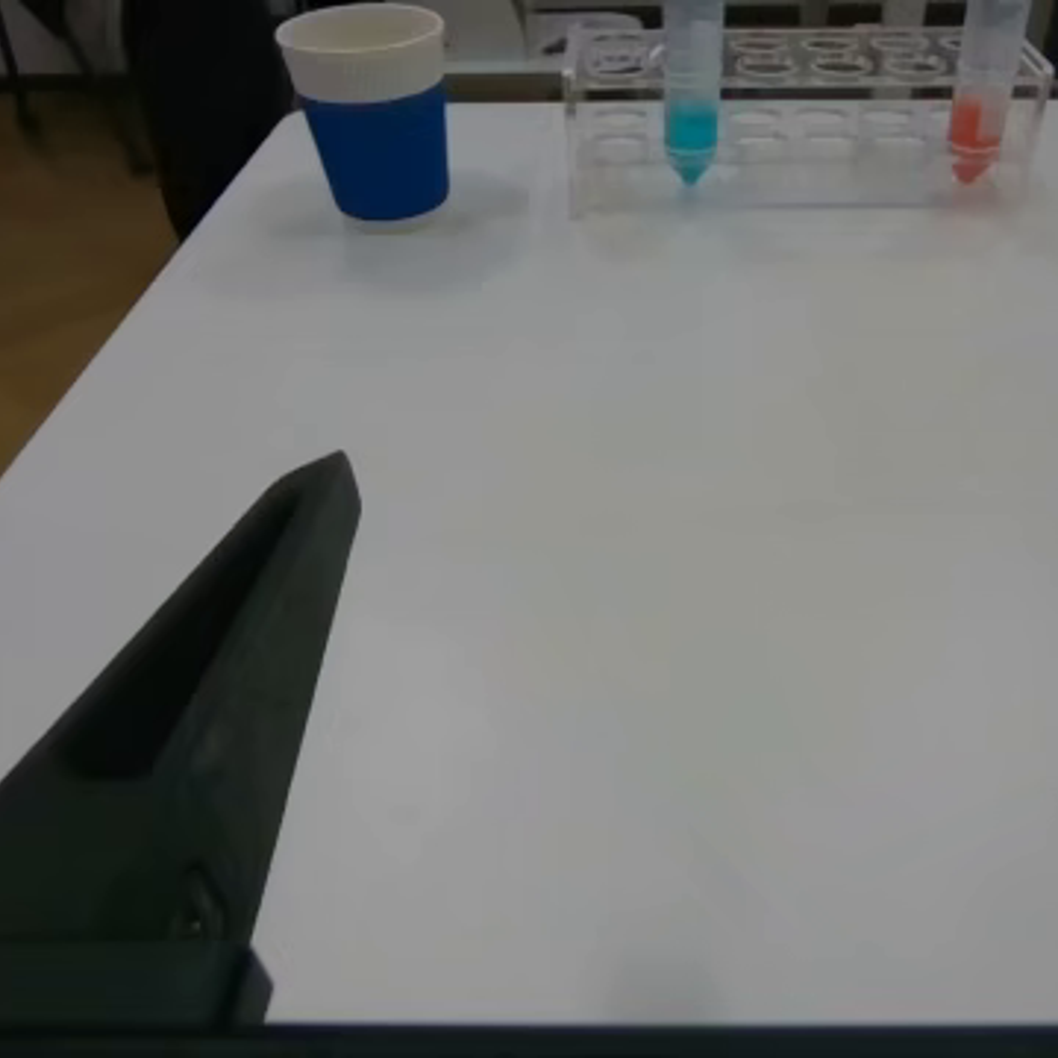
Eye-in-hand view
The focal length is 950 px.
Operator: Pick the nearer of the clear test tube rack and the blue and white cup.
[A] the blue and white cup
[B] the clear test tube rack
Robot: A
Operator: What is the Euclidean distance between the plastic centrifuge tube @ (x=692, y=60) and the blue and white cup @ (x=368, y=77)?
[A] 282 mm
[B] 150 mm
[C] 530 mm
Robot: B
